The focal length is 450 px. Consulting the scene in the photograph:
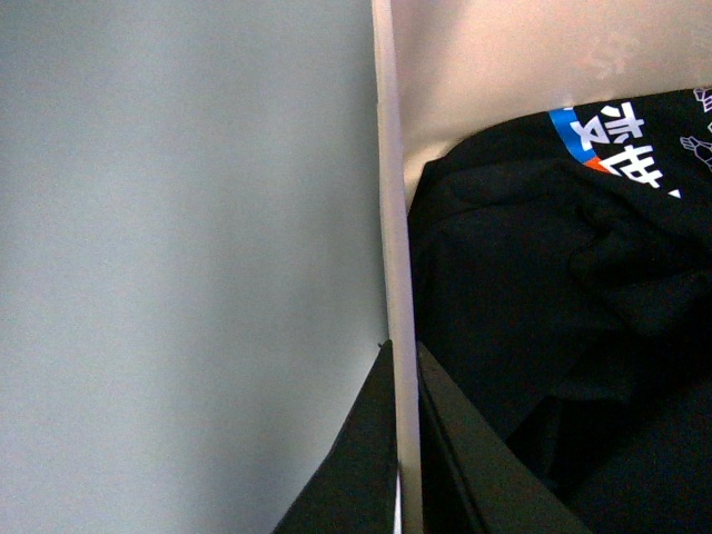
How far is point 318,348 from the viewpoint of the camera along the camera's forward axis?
303 millimetres

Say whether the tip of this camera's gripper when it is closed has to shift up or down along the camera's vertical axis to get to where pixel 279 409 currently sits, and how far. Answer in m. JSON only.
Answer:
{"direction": "down", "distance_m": 0.075}

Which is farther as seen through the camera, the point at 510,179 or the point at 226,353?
the point at 226,353

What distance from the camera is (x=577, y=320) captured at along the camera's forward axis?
0.760 ft

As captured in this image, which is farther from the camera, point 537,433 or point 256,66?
point 256,66

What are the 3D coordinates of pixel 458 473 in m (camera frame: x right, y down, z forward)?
(0.015, 0.029, 0.064)

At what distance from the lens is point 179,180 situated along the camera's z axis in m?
0.310

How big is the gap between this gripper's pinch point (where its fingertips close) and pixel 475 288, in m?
0.145

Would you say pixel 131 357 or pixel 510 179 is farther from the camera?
pixel 131 357

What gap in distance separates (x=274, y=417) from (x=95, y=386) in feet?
0.417

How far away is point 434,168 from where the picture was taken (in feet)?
0.857

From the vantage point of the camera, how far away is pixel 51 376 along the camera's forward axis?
30.6 cm

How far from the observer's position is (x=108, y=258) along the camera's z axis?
0.309 m

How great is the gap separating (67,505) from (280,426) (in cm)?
15.8

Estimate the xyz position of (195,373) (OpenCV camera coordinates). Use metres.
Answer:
(-0.110, 0.069, 0.305)

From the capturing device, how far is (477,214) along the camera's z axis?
242mm

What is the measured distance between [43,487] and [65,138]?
244 millimetres

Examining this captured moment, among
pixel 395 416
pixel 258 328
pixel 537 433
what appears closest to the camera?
pixel 395 416

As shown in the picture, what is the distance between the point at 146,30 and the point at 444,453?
35.6cm

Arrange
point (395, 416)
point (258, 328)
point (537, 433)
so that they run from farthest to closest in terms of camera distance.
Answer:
point (258, 328) → point (537, 433) → point (395, 416)

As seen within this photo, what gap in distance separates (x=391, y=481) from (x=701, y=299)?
0.751 feet

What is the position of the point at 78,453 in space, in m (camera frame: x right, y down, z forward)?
(-0.192, 0.125, 0.305)

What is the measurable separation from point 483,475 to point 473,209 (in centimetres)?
19.7

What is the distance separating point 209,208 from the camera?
1.011ft

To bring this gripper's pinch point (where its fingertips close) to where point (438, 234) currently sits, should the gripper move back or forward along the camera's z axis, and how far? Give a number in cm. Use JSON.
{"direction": "forward", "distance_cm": 13.8}

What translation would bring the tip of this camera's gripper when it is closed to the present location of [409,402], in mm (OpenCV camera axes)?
(-1, 4, -24)

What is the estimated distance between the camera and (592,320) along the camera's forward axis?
23.1cm
